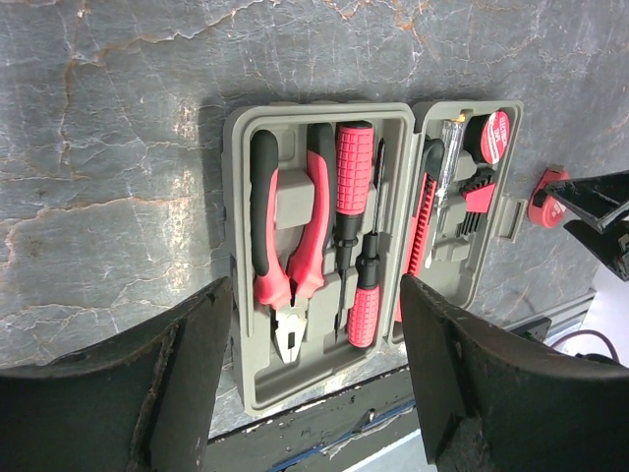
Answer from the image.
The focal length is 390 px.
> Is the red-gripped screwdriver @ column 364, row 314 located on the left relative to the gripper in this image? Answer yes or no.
No
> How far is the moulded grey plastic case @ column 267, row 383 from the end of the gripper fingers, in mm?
Something like 151mm.
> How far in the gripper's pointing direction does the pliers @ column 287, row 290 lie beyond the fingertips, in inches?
1.8in from the fingertips.
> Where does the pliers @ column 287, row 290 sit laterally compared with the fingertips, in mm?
18mm left to line up with the pliers @ column 287, row 290.
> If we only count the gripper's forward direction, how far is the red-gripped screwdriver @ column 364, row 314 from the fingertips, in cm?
Roughly 6.1cm.
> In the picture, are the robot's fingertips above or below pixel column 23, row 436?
In the picture, the robot's fingertips are above pixel column 23, row 436.
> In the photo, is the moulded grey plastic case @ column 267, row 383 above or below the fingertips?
In the photo, the moulded grey plastic case @ column 267, row 383 is below the fingertips.
